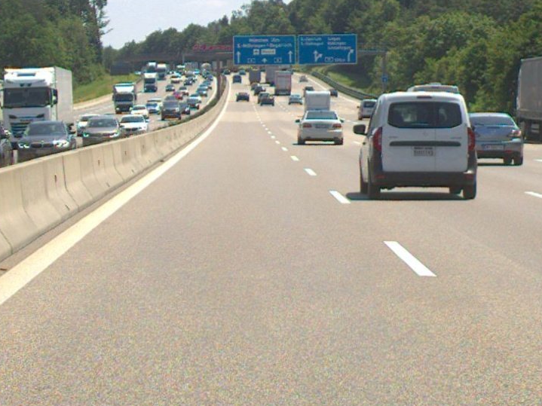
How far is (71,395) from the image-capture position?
13.3 meters

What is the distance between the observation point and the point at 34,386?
13744 mm

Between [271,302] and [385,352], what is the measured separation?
4007 mm

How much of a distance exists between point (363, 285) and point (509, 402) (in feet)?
27.6

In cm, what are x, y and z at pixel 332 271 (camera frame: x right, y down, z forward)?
(55, 62, 2336)

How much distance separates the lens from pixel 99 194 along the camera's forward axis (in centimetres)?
3662

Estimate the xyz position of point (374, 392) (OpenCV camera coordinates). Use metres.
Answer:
(0.54, 1.00, 13.65)

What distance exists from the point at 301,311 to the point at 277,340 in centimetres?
217

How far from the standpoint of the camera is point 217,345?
53.3ft

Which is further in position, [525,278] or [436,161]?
[436,161]

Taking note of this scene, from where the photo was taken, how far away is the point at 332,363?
15.1 meters

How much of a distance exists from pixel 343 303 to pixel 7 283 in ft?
10.4

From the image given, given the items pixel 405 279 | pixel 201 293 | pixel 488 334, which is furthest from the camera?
pixel 405 279

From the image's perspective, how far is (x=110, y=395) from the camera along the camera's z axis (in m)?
13.4

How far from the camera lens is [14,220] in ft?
84.3

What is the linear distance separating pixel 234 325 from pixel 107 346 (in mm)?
1702

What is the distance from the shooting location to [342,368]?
49.0ft

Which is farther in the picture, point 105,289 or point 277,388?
point 105,289

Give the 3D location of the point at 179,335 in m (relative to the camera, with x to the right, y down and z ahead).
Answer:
(-0.60, 0.86, 16.87)

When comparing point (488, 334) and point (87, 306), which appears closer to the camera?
point (488, 334)

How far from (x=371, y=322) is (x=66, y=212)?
1317 cm

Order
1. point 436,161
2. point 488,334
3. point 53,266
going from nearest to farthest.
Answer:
point 488,334
point 53,266
point 436,161

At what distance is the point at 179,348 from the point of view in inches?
629
